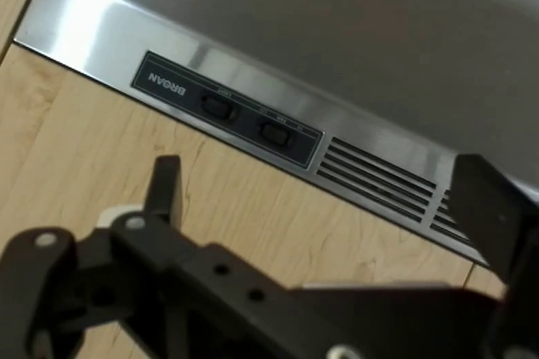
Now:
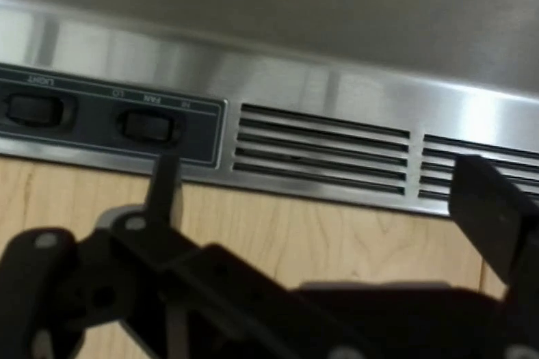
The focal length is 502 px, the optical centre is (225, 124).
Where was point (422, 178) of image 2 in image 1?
[436, 216]
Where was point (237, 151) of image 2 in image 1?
[321, 163]
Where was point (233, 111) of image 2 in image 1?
[326, 140]
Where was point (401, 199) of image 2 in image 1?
[418, 225]
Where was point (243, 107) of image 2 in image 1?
[332, 139]
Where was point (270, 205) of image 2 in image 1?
[332, 201]
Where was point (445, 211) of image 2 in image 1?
[447, 241]
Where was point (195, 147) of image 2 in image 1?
[298, 154]
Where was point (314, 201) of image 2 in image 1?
[361, 208]
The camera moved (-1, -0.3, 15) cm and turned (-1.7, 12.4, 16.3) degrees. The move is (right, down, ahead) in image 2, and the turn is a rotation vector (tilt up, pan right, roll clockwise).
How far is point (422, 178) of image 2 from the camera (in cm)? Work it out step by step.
Same point in image 1: (436, 216)
Lens distortion: small
With the camera's turn undone = (436, 216) rotated by (1.7, -12.4, -16.3) degrees = (332, 152)
Disparity in x = 332 − 422 = -90 px
Pixels from centre = 332 − 225 = 107 px
Depth = (focal length × move right − pixels from centre × move ahead) ÷ disparity = (502 × (-1) − 107 × 15) ÷ (-90) = (-502 − 1605) ÷ (-90) = -2107 ÷ (-90) = 23.4 cm
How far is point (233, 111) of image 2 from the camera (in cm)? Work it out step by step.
Same point in image 1: (326, 140)
Lens distortion: small
With the camera's turn undone = (326, 140) rotated by (1.7, -12.4, -16.3) degrees = (216, 112)
Disparity in x = 216 − 233 = -17 px
Pixels from centre = 216 − 225 = -9 px
Depth = (focal length × move right − pixels from centre × move ahead) ÷ disparity = (502 × (-1) − (-9) × 15) ÷ (-17) = (-502 − (-135)) ÷ (-17) = -367 ÷ (-17) = 21.6 cm
